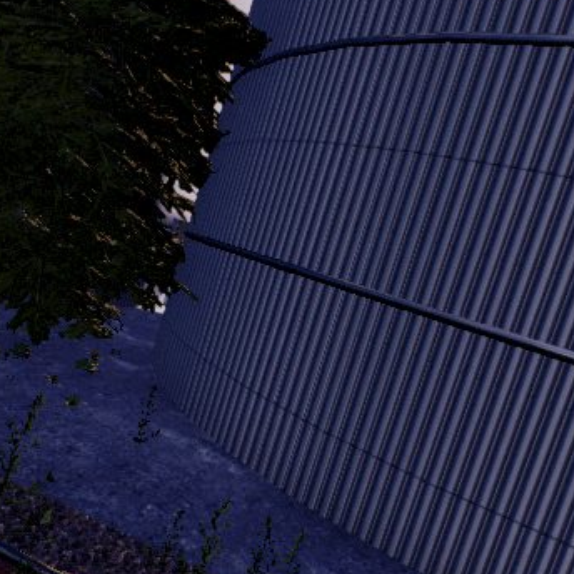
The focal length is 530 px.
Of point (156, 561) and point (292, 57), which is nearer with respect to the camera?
point (156, 561)

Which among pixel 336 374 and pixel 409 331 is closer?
pixel 409 331

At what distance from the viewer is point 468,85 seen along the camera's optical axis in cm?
617

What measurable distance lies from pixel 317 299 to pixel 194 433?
2.87 metres

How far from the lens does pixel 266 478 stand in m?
7.04

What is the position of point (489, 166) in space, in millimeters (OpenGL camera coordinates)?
(2233, 1308, -5918)

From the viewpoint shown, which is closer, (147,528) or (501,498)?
(147,528)

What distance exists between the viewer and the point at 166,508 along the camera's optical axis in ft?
18.2

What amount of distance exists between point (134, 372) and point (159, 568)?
19.8 ft

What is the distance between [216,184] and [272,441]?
4887 millimetres

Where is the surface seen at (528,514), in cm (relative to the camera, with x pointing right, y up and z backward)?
(252, -238, -536)

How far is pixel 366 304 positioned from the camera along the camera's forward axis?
6.49 m

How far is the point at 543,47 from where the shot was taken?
5790 mm

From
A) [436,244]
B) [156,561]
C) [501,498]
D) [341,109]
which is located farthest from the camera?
[341,109]

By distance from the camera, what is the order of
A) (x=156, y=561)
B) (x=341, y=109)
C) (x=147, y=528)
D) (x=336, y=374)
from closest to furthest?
(x=156, y=561)
(x=147, y=528)
(x=336, y=374)
(x=341, y=109)

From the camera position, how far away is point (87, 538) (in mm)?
4480

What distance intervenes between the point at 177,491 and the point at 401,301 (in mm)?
3382

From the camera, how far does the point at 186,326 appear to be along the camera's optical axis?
9445mm

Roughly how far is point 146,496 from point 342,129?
513cm

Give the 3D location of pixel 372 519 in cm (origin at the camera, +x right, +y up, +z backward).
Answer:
(101, -275, -607)

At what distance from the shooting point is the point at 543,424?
5.38 metres

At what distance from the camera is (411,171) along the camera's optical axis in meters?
6.40

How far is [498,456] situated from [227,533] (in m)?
2.96
